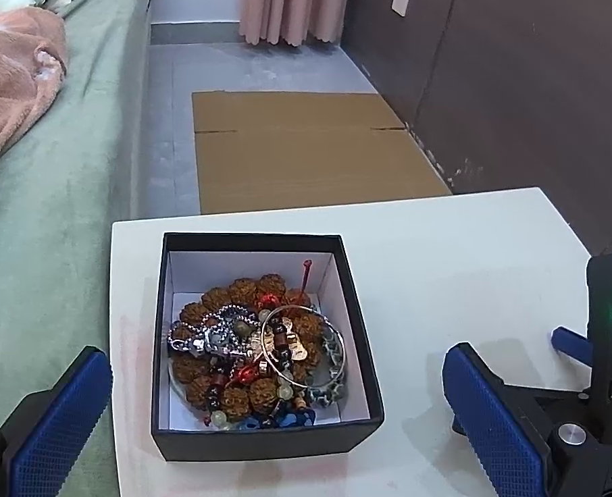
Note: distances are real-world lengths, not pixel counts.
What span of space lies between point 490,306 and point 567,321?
0.275 ft

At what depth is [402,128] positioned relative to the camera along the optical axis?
4.370 ft

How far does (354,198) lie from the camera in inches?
41.66

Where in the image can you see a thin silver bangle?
[300,345]

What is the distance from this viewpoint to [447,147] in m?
1.137

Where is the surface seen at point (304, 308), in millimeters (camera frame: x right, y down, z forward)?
(0, 35, 240)

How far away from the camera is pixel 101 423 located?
0.210m

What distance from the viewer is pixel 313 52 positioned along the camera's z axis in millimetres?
1661

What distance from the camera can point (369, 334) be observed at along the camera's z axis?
0.912 feet

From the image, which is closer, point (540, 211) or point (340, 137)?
point (540, 211)

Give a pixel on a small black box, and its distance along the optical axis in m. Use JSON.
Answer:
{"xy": [269, 435], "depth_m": 0.170}

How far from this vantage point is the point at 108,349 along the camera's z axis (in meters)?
0.251

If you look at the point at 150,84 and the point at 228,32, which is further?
the point at 228,32

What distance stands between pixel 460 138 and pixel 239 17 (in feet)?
3.571

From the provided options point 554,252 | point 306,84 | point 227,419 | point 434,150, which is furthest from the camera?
point 306,84

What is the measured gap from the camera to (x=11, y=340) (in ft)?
0.724

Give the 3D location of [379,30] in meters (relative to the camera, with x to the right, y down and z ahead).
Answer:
(0.289, -0.816, 1.393)

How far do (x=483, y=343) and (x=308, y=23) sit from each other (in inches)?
62.66

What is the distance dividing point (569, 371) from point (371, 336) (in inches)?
6.91
